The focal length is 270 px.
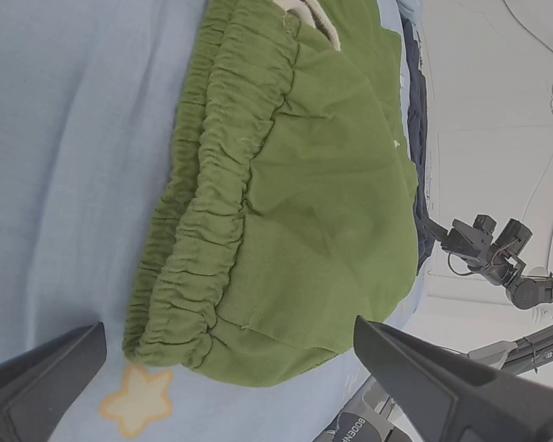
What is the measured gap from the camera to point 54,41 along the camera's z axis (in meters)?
0.055

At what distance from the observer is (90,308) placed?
75 mm

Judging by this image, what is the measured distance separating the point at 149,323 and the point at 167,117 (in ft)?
0.254

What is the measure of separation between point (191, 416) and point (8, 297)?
0.101 m

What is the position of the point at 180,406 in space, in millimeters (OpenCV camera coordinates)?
(-41, 88, 109)

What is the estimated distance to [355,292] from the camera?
0.155 meters

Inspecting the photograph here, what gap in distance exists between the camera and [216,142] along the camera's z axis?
9.2 cm

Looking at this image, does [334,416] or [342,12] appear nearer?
[342,12]

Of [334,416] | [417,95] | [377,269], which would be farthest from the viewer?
[417,95]

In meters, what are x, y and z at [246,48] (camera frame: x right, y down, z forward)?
(-0.010, -0.067, 0.093)

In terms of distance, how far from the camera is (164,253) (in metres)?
0.093

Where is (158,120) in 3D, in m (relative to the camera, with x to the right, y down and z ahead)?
(-0.044, -0.038, 0.092)

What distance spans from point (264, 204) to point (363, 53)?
0.182m

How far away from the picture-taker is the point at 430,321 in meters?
0.886

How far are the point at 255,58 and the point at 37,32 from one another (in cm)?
7.8

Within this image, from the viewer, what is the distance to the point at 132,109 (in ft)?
0.270

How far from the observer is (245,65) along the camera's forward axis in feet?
0.305

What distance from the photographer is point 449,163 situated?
3.076 feet

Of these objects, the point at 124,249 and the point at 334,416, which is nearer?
the point at 124,249

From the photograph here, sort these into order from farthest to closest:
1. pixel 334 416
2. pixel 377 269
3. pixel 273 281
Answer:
pixel 334 416
pixel 377 269
pixel 273 281

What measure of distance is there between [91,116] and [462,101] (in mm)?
1226

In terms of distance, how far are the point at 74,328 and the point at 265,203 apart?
8.4 centimetres
